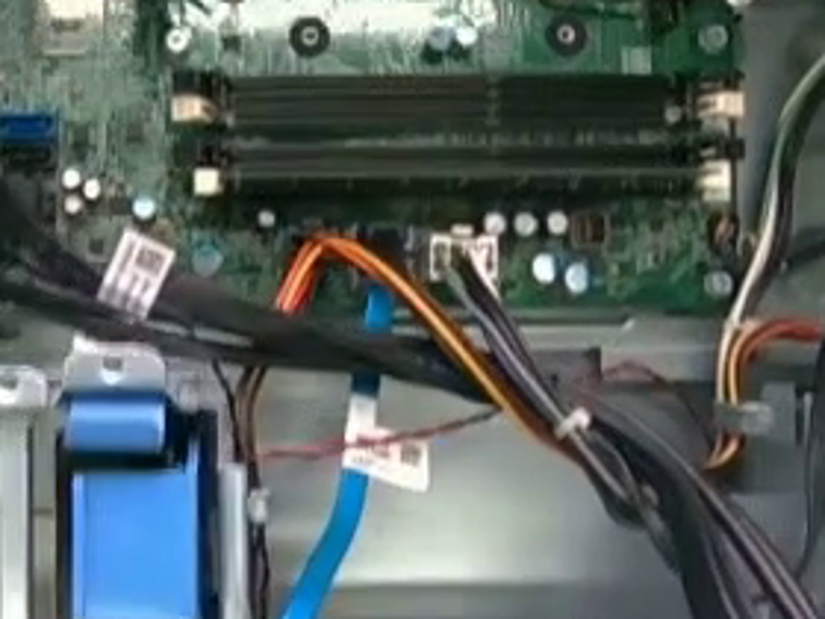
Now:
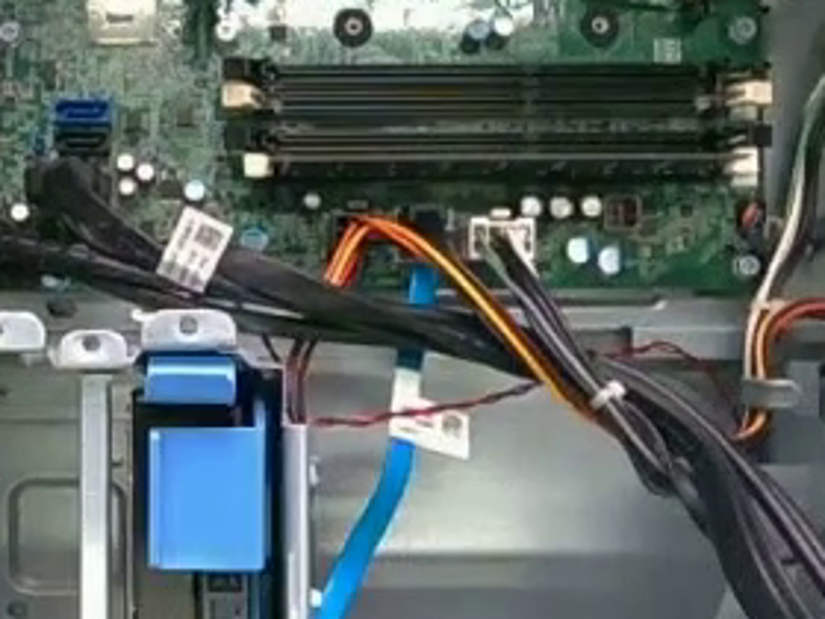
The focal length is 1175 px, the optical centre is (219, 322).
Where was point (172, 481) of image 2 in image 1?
[96, 530]
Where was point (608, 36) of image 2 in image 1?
[574, 46]
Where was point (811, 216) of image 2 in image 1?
[786, 232]
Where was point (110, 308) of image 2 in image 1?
[53, 332]
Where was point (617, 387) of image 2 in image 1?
[581, 416]
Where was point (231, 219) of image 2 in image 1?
[181, 238]
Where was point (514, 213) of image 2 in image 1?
[476, 231]
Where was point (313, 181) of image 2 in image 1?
[268, 198]
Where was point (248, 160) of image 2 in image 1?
[199, 176]
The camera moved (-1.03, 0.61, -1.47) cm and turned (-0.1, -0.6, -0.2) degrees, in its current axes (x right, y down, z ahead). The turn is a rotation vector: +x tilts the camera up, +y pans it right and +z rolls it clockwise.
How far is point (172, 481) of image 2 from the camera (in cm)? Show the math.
Same point in image 1: (96, 530)
Lens distortion: small
Without the rotation = (96, 530) rotated by (0.1, 0.6, 0.2) degrees = (108, 527)
Parallax in x = 108 - 172 = -64 px
Pixels from centre = 108 - 219 = -111 px
Depth = (focal length * move right - pixels from centre * move ahead) / parallax = (1175 * (-1.03) - (-111) * (-1.47)) / (-64) = (-1210.25 - 163.17) / (-64) = -1373.42 / (-64) = 21.5 cm
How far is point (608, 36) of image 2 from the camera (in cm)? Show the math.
Same point in image 1: (574, 46)
Lens distortion: small
Without the rotation = (574, 46) rotated by (0.1, 0.6, 0.2) degrees = (589, 44)
Parallax in x = 589 - 608 = -19 px
Pixels from centre = 589 - 219 = 370 px
Depth = (focal length * move right - pixels from centre * move ahead) / parallax = (1175 * (-1.03) - 370 * (-1.47)) / (-19) = (-1210.25 - (-543.9)) / (-19) = -666.35 / (-19) = 35.1 cm
